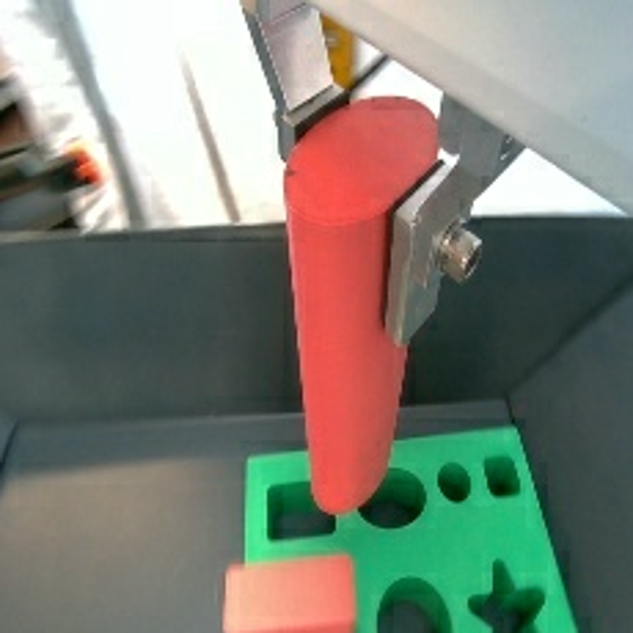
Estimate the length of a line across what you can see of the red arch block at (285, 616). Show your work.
True size ~ 6.3 cm
Opposite edges: (223, 621), (355, 612)
Size in the image = sqrt((355 - 223)**2 + (621 - 612)**2) = 132 px
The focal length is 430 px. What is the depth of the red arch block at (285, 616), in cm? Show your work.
Distance = focal length * true size / size in the image = 430 * 6.3 / 132 = 20.5 cm
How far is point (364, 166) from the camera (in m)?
0.121
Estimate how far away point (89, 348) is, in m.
0.379
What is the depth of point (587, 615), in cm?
33.0
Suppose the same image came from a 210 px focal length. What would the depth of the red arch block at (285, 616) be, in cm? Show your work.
Distance = focal length * true size / size in the image = 210 * 6.3 / 132 = 10.0 cm
